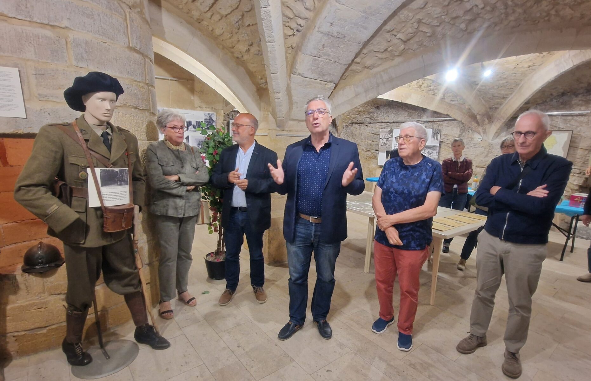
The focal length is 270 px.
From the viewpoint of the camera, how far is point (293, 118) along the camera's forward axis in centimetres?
337

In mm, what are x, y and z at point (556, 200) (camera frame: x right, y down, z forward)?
(1538, 61, 1615)

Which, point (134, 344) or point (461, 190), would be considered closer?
point (134, 344)

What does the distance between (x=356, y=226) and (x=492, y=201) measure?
3692 mm

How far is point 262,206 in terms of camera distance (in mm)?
2443

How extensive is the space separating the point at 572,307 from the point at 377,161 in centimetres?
694

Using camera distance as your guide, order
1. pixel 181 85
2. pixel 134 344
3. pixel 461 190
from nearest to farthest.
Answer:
pixel 134 344
pixel 461 190
pixel 181 85

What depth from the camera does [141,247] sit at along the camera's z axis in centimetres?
229

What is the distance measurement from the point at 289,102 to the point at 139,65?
5.20ft

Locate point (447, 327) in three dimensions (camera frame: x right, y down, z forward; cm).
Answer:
(131, 118, 237)

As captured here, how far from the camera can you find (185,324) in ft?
7.55

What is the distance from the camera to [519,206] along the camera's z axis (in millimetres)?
1668

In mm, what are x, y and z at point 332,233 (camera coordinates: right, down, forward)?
(258, 303, 1927)

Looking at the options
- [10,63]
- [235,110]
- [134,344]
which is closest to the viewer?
[10,63]

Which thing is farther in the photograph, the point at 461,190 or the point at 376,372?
the point at 461,190

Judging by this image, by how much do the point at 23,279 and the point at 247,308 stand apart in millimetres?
1630

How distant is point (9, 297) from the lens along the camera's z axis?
181 cm

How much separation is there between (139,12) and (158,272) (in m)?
2.13

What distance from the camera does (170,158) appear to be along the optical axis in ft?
7.37

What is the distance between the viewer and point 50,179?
1475mm

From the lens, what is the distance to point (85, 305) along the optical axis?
5.72ft

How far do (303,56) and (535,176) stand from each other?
2.26m
